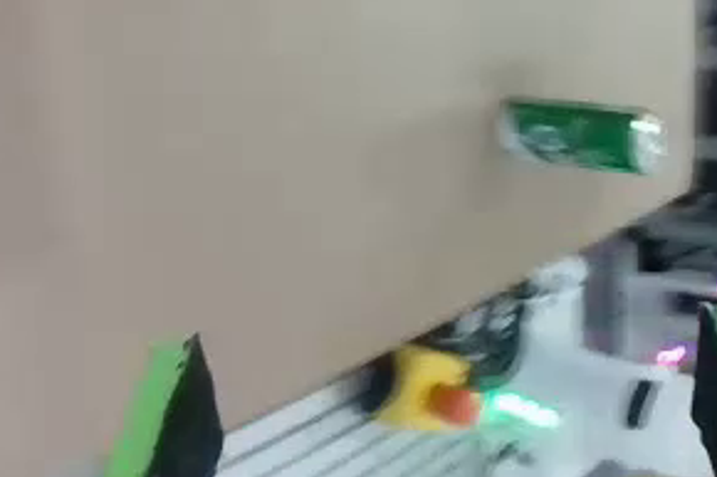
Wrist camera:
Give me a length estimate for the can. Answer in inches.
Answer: 5.4in
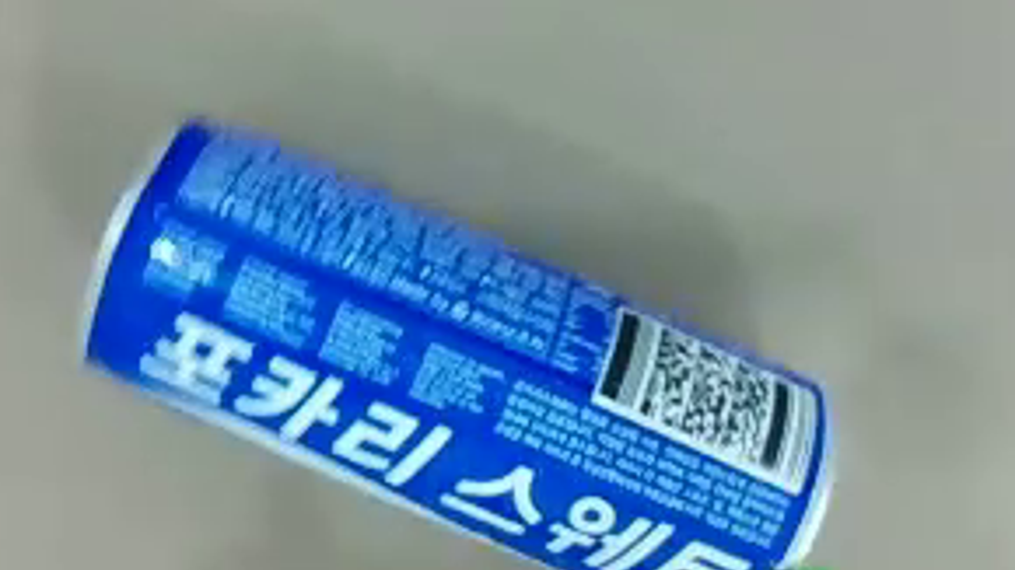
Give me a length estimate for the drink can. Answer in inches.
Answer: 5.1in
